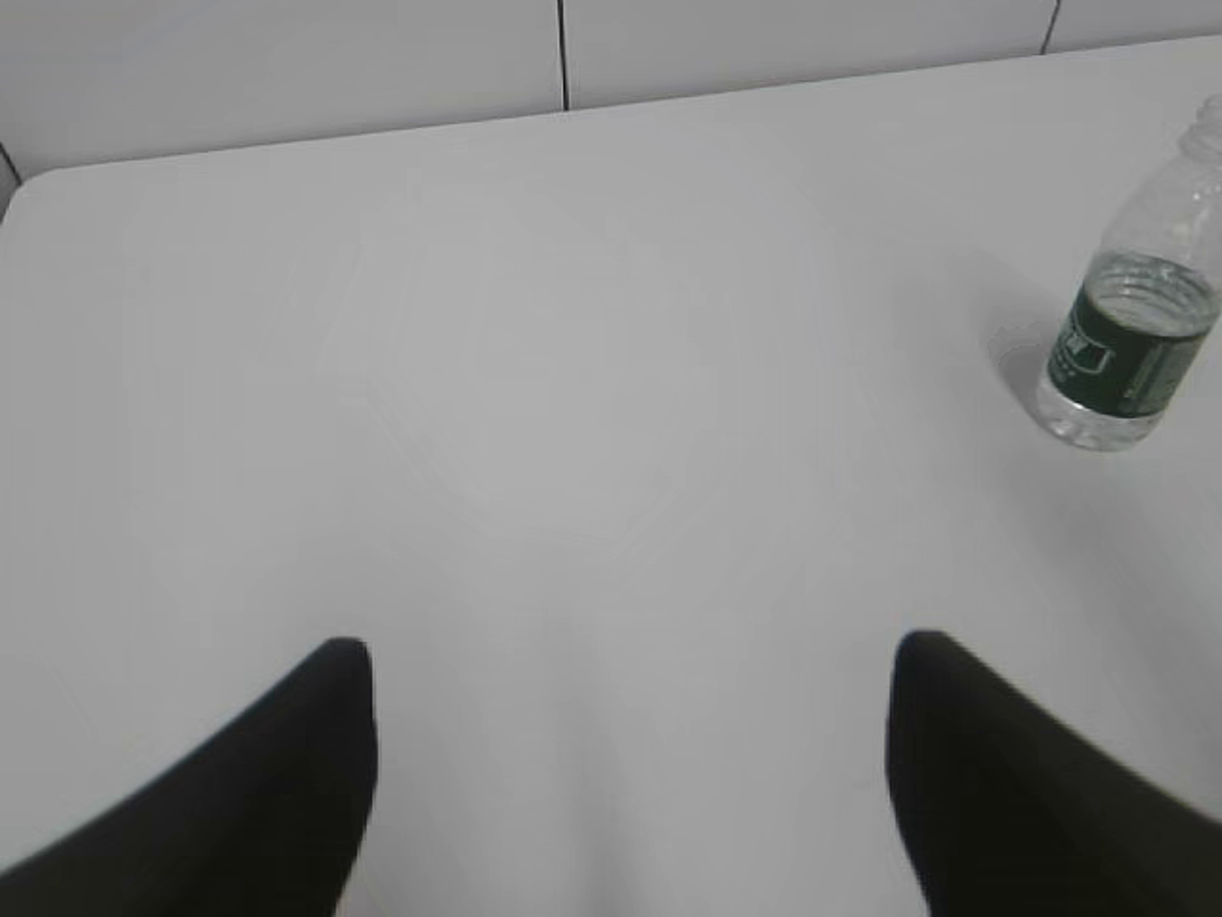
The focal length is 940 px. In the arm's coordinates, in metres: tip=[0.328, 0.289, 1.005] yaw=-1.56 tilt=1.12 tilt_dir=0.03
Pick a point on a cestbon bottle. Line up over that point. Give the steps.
Cestbon bottle: at (1131, 314)
Spot straight below the gripper: below the image
Gap right in the image ≈ 0.221 m
Gap up in the image ≈ 0.271 m
Image right, in the arm's axes = (cos(yaw), sin(yaw)) = (cos(-1.56), sin(-1.56)) = (0.011, -1.000)
Image up, in the arm's axes = (-sin(yaw), cos(yaw)) = (1.000, 0.011)
Move = gap right · image right + gap up · image up = 0.221 · (0.011, -1.000) + 0.271 · (1.000, 0.011) = (0.273, -0.218) m
Goal = tip + move = (0.328, 0.289) + (0.273, -0.218) = (0.601, 0.071) m
Length of the move = √(0.273² + (-0.218)²) = 0.349 m
Lined up before moving (within 0.02 m)? 0.349 ≥ 0.02, so no
